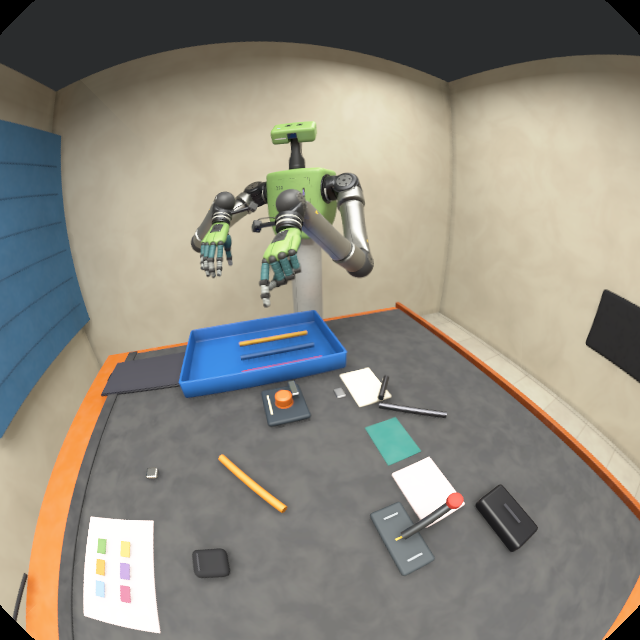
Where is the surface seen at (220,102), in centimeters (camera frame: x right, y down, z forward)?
(-70.8, -154.8, 128.0)

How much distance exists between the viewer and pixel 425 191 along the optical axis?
2.073 m

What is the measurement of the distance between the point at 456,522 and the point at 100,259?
7.844 ft

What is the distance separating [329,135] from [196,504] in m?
2.192

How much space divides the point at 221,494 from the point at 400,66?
295.7 centimetres

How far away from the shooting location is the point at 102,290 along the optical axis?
1549 millimetres

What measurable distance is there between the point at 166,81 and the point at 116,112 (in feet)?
1.415

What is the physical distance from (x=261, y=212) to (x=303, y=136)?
0.993m

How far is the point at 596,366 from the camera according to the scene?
3.385 ft

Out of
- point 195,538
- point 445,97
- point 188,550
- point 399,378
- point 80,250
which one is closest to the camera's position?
point 188,550

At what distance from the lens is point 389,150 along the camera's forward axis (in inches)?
71.28

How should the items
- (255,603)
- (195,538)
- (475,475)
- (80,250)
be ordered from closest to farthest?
1. (255,603)
2. (195,538)
3. (475,475)
4. (80,250)

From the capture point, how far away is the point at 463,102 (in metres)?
1.566

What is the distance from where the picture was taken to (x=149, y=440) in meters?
0.466

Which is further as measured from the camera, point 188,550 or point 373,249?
point 373,249

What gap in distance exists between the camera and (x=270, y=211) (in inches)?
41.31

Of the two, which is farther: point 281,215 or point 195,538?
point 281,215

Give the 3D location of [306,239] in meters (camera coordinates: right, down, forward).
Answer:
(-0.059, -0.350, 1.085)

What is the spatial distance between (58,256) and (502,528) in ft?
8.077

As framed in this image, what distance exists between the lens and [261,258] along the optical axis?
1.908 meters

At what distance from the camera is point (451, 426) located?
0.503 metres

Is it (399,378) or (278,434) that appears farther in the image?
(399,378)

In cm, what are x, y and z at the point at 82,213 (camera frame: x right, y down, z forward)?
(-180.1, -80.7, 124.6)
